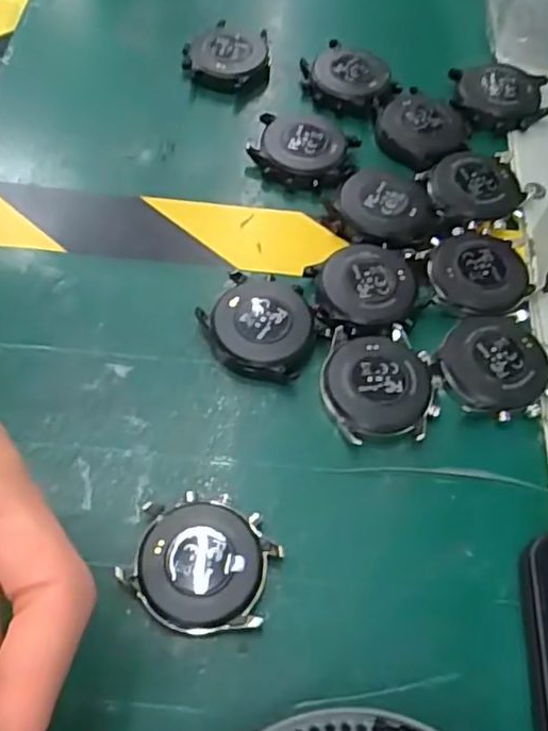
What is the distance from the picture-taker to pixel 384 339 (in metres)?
0.282

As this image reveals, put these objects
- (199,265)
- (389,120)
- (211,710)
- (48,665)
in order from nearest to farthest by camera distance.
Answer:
(48,665), (211,710), (199,265), (389,120)

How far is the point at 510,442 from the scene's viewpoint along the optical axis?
27.3 cm

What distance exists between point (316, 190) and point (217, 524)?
0.178m

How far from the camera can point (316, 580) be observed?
0.243 metres

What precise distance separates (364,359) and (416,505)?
0.203 ft

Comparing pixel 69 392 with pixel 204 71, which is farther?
pixel 204 71

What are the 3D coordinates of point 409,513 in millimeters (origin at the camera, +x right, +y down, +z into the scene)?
(52, 57, 256)

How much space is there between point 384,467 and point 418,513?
2.1 centimetres

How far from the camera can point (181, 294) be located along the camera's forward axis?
0.996 ft

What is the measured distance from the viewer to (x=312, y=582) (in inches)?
9.55

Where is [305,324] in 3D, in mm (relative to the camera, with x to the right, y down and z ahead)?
(13, -18, 285)

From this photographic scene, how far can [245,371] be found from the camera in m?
0.277

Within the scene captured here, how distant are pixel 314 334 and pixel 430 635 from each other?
4.91 inches

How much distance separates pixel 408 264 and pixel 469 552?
130 millimetres

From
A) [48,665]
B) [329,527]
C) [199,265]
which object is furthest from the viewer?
[199,265]

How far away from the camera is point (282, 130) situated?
1.131ft

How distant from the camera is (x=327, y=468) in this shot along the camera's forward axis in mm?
262

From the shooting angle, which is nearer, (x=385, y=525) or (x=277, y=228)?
(x=385, y=525)

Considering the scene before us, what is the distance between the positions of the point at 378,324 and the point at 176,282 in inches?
3.70

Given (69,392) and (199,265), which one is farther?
(199,265)

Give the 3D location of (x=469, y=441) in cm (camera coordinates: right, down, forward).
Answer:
(7.9, 3.1, 27.3)

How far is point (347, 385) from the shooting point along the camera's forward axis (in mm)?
269
